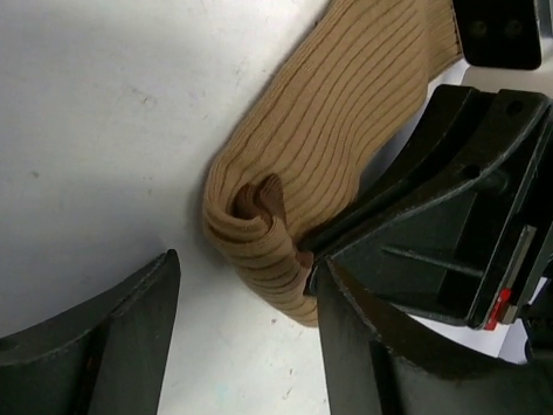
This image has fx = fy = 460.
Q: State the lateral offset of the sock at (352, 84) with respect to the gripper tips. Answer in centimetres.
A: 4.0 cm right
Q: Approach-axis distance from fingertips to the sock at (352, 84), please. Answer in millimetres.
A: 74 mm
